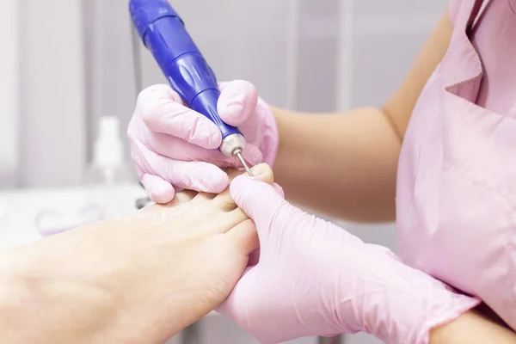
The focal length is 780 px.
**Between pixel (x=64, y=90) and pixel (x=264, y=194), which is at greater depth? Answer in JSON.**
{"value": "pixel (x=64, y=90)"}

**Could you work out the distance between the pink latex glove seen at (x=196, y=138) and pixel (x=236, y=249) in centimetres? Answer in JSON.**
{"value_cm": 9.0}

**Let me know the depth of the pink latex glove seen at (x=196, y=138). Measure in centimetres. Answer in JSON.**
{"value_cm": 59.6}

